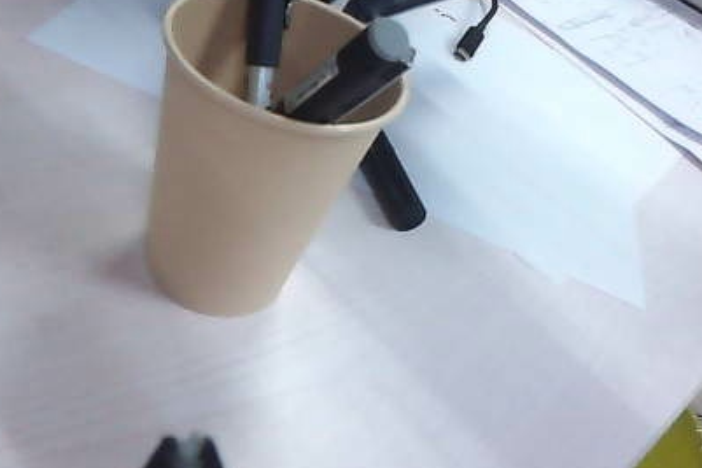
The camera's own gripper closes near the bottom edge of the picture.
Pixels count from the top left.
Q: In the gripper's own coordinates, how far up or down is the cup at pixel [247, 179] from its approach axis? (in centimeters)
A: It's 3.8 cm down in the gripper's frame.
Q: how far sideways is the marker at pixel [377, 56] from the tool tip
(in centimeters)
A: Close to 3.5 cm to the right.
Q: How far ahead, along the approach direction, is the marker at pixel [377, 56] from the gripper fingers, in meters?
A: That'd be 0.117 m.
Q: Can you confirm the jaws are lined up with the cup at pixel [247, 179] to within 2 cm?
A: no
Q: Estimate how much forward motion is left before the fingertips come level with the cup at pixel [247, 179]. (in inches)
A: About 5.0 in, forward only.
